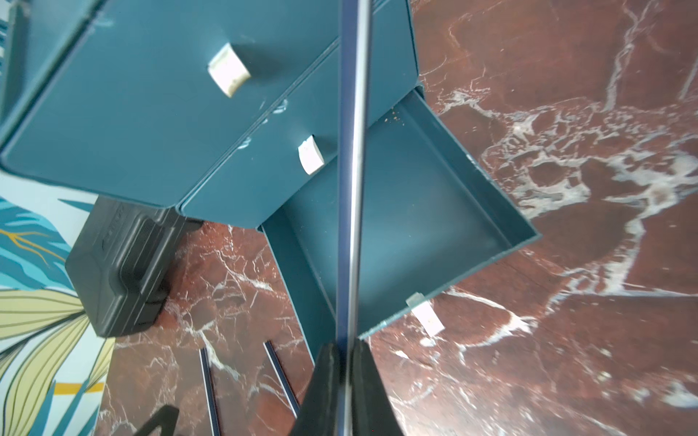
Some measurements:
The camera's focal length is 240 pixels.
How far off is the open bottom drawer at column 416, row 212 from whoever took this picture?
24.5cm
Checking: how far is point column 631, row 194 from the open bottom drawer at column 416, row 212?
15.8cm
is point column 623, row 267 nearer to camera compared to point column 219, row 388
yes
